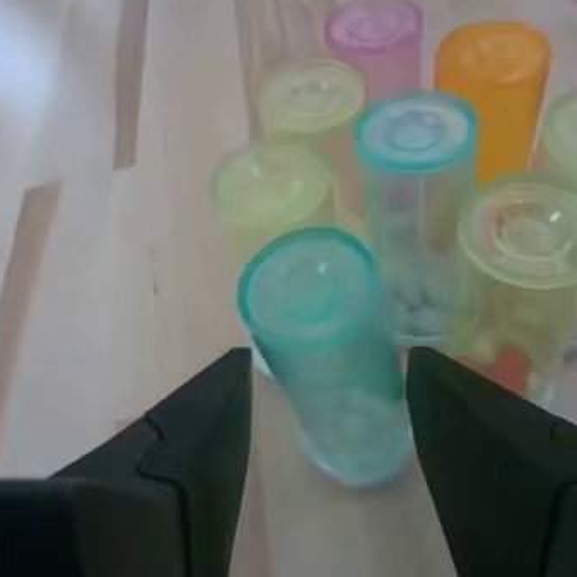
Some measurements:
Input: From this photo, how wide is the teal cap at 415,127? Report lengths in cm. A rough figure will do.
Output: 2 cm
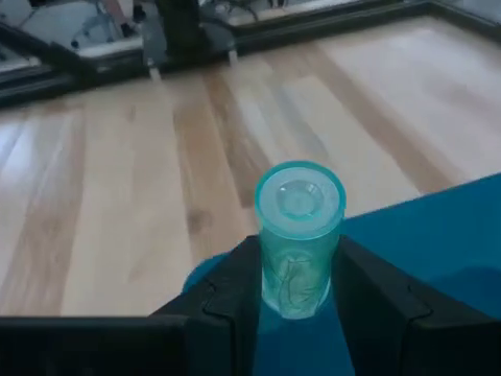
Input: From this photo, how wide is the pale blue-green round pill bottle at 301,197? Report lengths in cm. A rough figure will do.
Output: 2 cm
